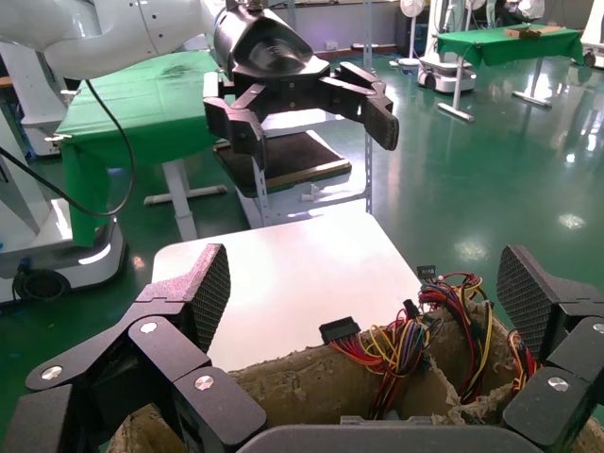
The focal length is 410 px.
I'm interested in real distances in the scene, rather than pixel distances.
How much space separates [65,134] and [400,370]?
1.230m

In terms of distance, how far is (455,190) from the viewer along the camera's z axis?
237.6cm

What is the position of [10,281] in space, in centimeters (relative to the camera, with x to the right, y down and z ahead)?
(-122.1, 23.4, 182.4)

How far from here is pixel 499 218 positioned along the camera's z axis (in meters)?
2.104

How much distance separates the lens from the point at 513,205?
2.191 m

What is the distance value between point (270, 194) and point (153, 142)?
0.508 meters

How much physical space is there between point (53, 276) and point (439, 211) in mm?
1868

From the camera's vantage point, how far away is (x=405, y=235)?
6.778ft

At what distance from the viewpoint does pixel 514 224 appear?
6.726ft

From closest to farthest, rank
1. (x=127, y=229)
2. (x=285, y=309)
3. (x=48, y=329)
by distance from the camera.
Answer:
1. (x=285, y=309)
2. (x=48, y=329)
3. (x=127, y=229)

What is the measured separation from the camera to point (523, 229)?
2004 millimetres

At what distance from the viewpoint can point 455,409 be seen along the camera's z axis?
0.368 meters

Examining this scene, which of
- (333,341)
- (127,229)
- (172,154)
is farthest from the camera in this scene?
(127,229)

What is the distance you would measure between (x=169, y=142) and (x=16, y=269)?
3.310ft

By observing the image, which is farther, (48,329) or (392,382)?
(48,329)

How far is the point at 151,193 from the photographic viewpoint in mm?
2629

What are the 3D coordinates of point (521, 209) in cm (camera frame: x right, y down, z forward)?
(120.5, -9.6, 216.2)

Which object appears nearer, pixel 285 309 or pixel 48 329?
pixel 285 309

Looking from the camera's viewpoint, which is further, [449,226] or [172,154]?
[449,226]

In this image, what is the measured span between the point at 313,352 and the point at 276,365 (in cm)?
3.9

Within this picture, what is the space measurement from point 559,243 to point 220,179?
194.3 centimetres

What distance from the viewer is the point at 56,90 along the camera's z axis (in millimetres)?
2896

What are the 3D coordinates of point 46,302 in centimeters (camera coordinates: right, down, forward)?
(-112.2, 33.7, 189.9)
